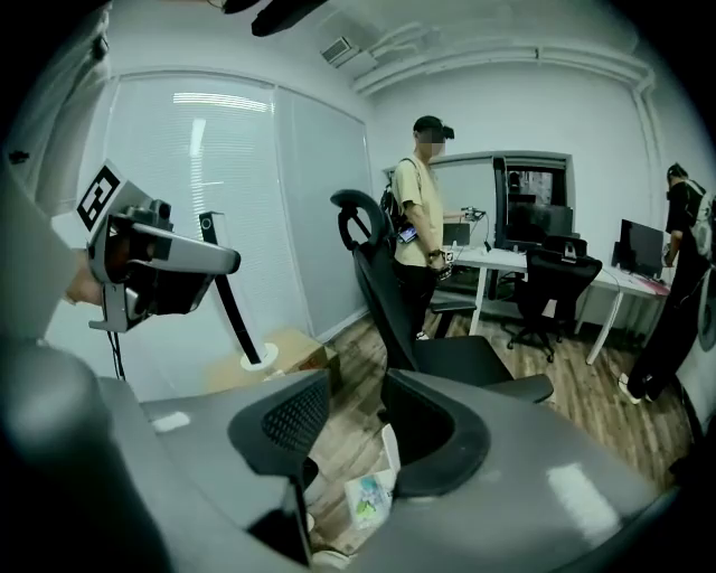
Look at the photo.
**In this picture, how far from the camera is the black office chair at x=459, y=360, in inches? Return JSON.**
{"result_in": 27.3}

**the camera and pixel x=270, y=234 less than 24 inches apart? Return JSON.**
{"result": false}

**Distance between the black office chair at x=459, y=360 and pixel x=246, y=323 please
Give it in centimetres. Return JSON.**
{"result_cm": 108.5}

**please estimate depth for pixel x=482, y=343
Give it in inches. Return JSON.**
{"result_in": 30.3}

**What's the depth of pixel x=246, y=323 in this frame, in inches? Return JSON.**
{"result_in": 31.4}

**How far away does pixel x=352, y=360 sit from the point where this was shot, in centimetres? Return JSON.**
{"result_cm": 139.1}

